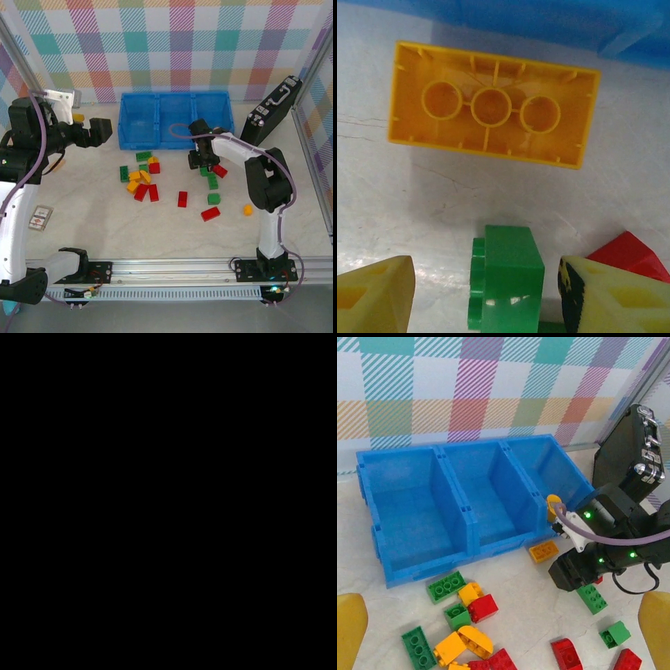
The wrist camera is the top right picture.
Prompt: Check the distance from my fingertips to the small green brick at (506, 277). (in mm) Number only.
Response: 9

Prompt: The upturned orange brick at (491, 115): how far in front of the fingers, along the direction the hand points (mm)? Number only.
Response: 32

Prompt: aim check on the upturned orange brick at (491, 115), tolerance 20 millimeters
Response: no

